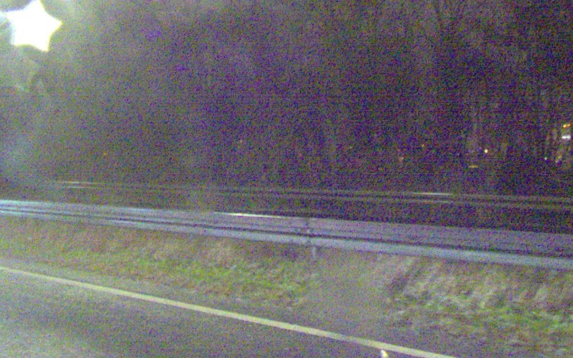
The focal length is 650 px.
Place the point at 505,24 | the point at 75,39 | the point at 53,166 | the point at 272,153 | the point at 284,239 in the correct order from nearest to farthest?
the point at 284,239
the point at 272,153
the point at 53,166
the point at 75,39
the point at 505,24

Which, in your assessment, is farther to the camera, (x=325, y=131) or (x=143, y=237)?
(x=325, y=131)

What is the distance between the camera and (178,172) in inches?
1206

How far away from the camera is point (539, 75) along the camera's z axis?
2100 inches

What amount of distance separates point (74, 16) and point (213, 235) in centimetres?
3344

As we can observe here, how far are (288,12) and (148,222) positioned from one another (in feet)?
56.6

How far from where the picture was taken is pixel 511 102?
37788mm

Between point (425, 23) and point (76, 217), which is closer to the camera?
point (76, 217)

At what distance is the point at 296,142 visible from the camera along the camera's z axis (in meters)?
24.5

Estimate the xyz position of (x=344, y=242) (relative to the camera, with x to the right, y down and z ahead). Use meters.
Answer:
(0.59, 0.64, 6.96)

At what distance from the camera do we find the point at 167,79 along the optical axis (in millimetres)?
56190

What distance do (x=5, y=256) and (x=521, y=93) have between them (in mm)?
36583

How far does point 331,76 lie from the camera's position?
23.0 metres

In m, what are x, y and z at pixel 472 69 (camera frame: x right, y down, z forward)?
(13.34, -7.73, 47.99)

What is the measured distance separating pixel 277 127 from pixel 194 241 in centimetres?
1659

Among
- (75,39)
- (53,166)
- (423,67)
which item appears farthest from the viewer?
(423,67)

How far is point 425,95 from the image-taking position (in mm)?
39116

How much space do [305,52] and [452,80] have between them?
62.8 ft

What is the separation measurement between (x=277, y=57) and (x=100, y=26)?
1791 cm

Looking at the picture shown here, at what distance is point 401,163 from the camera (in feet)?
72.2

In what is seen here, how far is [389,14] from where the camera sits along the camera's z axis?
24.2 meters

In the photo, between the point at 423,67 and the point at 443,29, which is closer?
the point at 443,29

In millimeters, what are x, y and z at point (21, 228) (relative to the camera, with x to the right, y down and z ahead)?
(-4739, 873, 11441)
